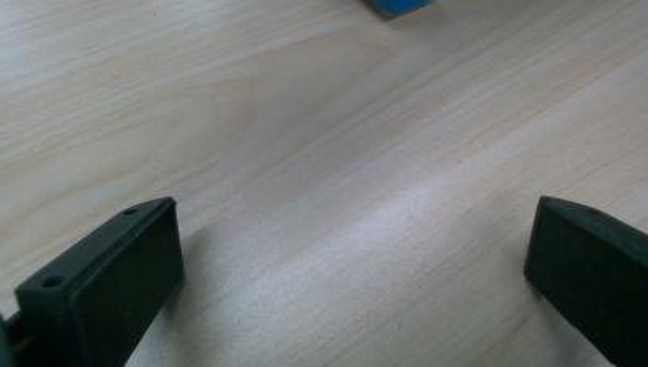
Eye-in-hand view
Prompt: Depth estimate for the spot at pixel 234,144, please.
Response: 11.7 centimetres

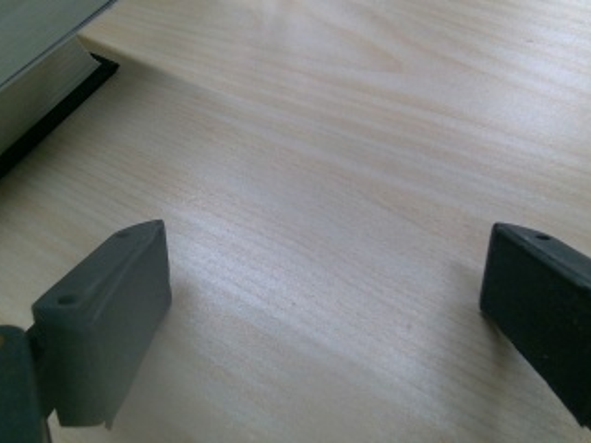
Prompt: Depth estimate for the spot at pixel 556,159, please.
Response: 12.6 centimetres

